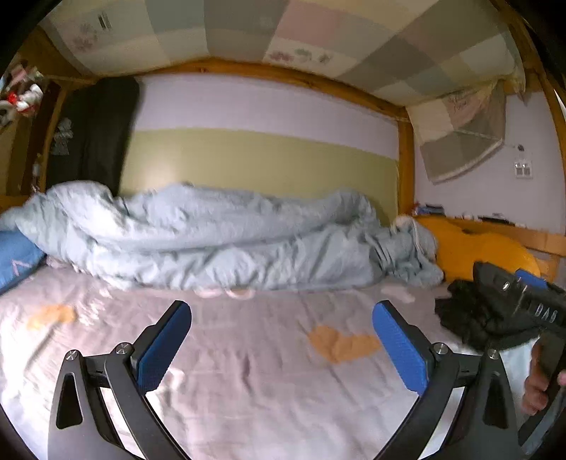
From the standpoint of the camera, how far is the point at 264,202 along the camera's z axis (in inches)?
25.58

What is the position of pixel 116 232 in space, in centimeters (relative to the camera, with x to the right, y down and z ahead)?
(-43.4, -1.7, 44.7)

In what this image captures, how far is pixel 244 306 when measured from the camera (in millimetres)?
463

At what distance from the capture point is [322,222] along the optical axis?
0.696 metres

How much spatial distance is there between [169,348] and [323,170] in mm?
1035

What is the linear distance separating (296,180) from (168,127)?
649mm

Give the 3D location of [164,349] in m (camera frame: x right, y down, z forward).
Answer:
(-0.051, 0.048, 0.075)

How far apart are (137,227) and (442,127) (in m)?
1.342

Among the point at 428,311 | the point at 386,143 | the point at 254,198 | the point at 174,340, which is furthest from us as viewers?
the point at 386,143

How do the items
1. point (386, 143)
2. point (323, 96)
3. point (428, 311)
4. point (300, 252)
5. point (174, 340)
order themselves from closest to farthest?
point (174, 340) → point (428, 311) → point (300, 252) → point (323, 96) → point (386, 143)

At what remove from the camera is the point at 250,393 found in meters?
0.221

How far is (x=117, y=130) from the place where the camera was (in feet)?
2.165

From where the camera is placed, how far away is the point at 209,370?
0.257 m

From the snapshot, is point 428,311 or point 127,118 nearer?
point 428,311

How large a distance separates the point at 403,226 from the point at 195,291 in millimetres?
810

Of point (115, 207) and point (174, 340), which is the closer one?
point (174, 340)

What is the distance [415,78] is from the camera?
61.2 centimetres

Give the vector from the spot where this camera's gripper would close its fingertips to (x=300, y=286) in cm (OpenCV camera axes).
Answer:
(4.9, 9.2, 44.0)

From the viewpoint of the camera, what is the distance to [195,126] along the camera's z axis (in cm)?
81.7

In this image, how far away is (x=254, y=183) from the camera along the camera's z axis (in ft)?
3.037

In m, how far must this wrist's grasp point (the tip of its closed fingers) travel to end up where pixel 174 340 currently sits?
0.069

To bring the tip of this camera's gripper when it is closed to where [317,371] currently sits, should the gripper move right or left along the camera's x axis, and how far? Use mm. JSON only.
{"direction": "right", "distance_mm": 51}

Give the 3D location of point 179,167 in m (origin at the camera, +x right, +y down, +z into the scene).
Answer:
(-0.446, -0.309, 0.826)

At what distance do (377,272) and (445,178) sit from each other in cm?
65.7

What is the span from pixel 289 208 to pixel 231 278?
0.277m

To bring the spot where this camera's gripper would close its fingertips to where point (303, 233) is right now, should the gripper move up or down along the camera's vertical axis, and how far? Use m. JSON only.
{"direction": "up", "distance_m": 0.052}

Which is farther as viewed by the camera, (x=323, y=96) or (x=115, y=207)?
(x=323, y=96)
